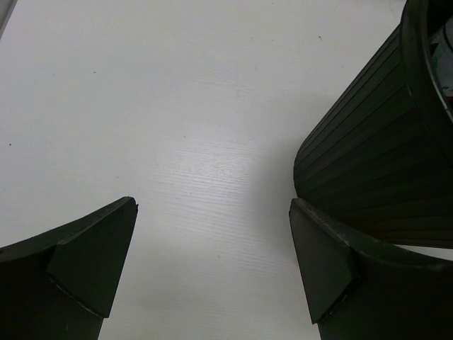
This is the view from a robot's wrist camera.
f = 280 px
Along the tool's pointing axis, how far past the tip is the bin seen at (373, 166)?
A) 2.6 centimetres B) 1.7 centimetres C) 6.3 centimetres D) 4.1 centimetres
C
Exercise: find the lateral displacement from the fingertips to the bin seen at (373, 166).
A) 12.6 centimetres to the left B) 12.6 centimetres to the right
B
